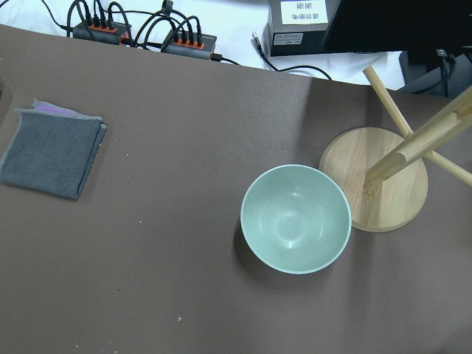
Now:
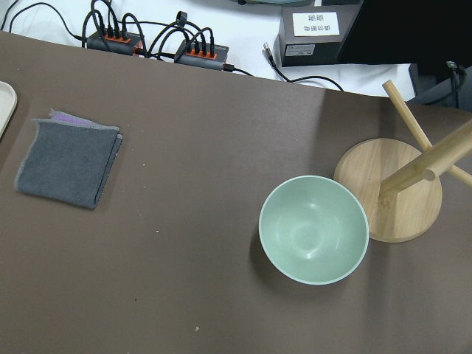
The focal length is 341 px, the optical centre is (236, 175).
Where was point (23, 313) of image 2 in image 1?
[6, 304]
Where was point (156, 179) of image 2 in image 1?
[140, 169]
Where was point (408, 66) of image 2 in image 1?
[398, 54]
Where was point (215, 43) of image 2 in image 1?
[203, 32]
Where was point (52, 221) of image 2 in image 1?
[35, 212]
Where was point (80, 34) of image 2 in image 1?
[65, 23]
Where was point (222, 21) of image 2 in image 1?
[211, 10]
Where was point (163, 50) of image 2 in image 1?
[149, 40]
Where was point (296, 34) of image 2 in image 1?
[284, 22]
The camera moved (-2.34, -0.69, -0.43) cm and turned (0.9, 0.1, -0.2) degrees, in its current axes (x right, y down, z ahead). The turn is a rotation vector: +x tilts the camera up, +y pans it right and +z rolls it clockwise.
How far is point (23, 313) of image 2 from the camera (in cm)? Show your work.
Match in image 1: (6, 304)
Lens distortion: small
With the camera's turn undone = (6, 304) rotated by (-0.9, -0.1, 0.2) degrees = (3, 310)
Parallax in x = 3 - 23 = -20 px
Pixels from centre = 3 - 236 = -233 px
Depth = (focal length · move right - pixels from centre · move ahead) / parallax = (341 · (-2.34) - (-233) · (-0.43)) / (-20) = (-797.94 - 100.19) / (-20) = -898.13 / (-20) = 44.9 cm
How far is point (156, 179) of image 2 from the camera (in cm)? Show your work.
Match in image 1: (140, 169)
Lens distortion: small
With the camera's turn undone = (140, 169) rotated by (-0.9, -0.1, 0.2) degrees = (139, 174)
Parallax in x = 139 - 156 = -17 px
Pixels from centre = 139 - 236 = -97 px
Depth = (focal length · move right - pixels from centre · move ahead) / parallax = (341 · (-2.34) - (-97) · (-0.43)) / (-17) = (-797.94 - 41.71) / (-17) = -839.65 / (-17) = 49.4 cm
